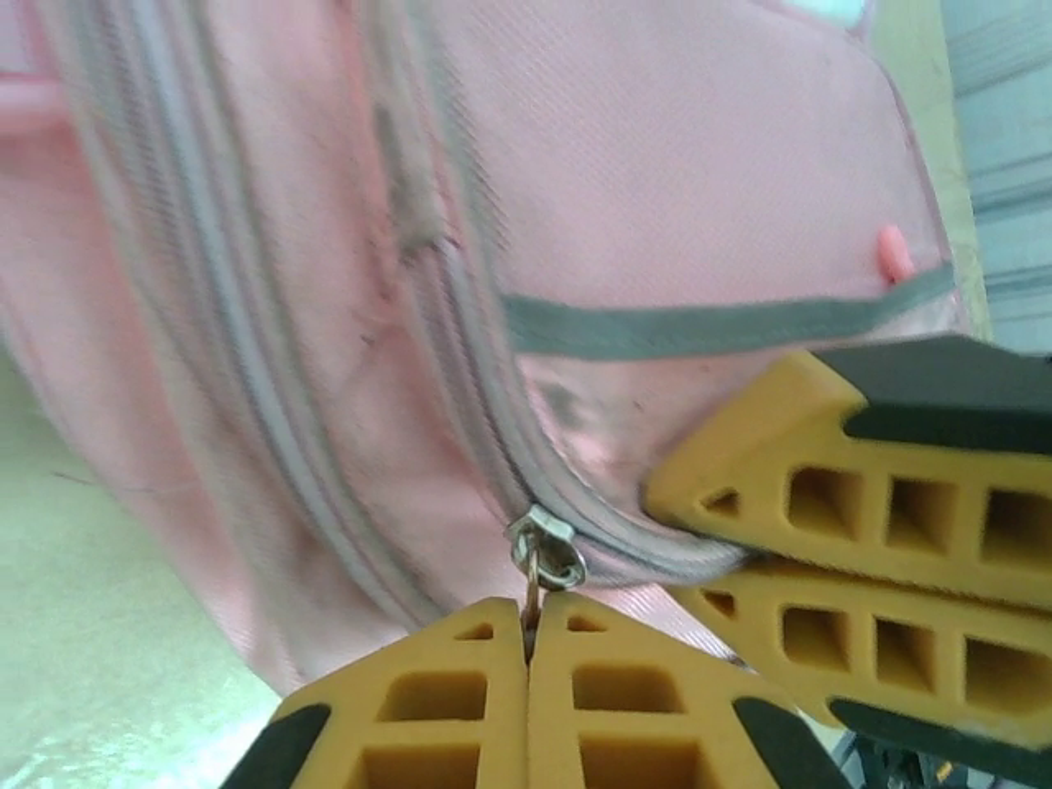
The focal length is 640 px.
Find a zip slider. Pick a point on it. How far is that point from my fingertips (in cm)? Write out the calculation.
Where the fingertips would meet: at (524, 624), depth ≈ 9.4 cm
Zip slider: at (538, 533), depth ≈ 8.9 cm
Ahead = object depth - fingertip depth = 8.9 - 9.4 = -0.5 cm
Right of the fingertips ≈ 0.2 cm
Down from the fingertips ≈ -1.4 cm
Distance = sqrt(ahead^2 + right^2 + down^2) = sqrt((-0.5)^2 + 0.2^2 + (-1.4)^2) = 1.5 cm
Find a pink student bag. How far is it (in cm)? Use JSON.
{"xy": [378, 283], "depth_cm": 10.3}
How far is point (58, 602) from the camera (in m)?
0.146
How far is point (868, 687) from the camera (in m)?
0.096
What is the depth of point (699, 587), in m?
0.106
